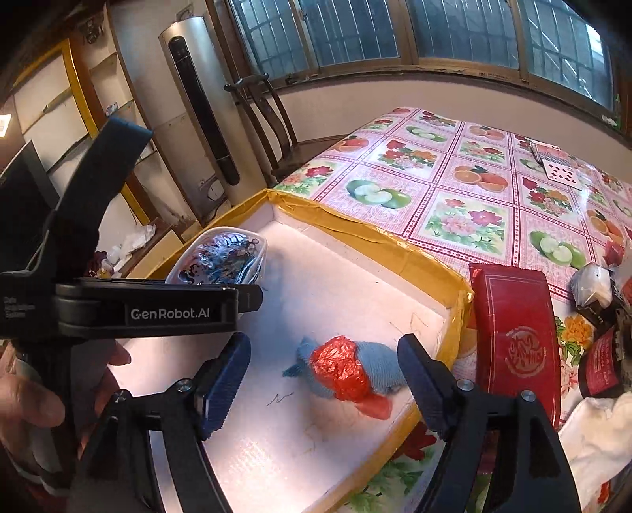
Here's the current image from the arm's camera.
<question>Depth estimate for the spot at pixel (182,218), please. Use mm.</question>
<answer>1814 mm</answer>
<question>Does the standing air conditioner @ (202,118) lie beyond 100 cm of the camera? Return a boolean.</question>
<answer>true</answer>
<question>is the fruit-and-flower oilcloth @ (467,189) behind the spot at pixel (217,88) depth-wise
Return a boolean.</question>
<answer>false</answer>
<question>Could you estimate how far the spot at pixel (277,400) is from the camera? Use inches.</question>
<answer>5.9 in</answer>
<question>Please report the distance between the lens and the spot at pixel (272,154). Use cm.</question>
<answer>107.6 cm</answer>
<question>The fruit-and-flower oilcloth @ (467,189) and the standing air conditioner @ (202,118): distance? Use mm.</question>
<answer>1786 mm</answer>
